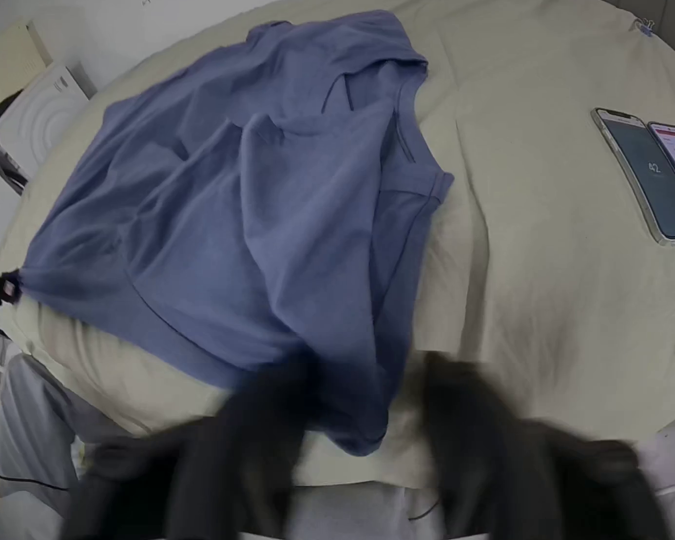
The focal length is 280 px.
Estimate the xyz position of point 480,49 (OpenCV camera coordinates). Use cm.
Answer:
(15.2, -23.8, 20.7)

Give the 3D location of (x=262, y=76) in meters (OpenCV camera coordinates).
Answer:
(-0.086, -0.202, 0.241)

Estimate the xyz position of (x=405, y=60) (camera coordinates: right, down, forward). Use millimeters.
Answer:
(62, -200, 208)

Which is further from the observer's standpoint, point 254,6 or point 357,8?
point 254,6

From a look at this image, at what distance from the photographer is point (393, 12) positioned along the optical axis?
11.52 inches

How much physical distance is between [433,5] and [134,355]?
58.7 centimetres

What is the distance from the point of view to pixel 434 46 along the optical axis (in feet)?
0.738

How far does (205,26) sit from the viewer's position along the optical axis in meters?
0.725

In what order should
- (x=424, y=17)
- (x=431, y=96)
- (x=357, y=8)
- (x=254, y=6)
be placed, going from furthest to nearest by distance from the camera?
(x=254, y=6)
(x=357, y=8)
(x=424, y=17)
(x=431, y=96)

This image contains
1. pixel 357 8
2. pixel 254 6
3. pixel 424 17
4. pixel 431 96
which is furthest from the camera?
pixel 254 6

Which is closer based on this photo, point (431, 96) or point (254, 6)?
point (431, 96)

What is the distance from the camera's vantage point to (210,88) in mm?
238

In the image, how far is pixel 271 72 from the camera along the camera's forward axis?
0.786 ft

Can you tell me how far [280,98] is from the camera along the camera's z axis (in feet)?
0.719

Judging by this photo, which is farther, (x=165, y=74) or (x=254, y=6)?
(x=254, y=6)

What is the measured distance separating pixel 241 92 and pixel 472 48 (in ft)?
0.849

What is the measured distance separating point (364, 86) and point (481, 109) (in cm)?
10.4

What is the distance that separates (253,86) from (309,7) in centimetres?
41.5

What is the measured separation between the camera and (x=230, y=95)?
241 millimetres

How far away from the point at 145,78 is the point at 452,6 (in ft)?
2.408

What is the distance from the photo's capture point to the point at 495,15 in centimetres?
23.5

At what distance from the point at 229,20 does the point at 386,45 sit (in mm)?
806

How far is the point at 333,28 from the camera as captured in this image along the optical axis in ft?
0.751
